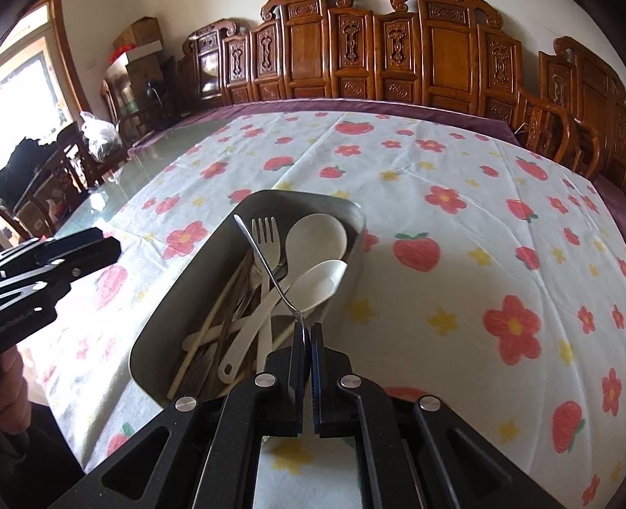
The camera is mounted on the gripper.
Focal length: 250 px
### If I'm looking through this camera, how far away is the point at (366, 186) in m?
0.321 metres.

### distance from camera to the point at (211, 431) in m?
0.061 metres.

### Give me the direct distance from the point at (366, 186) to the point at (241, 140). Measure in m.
0.340 metres.

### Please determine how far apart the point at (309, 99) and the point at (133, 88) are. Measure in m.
1.301 metres.

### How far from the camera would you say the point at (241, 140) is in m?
0.511 metres.

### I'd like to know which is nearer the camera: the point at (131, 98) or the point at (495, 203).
The point at (495, 203).

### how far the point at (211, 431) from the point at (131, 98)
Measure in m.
2.059 metres.

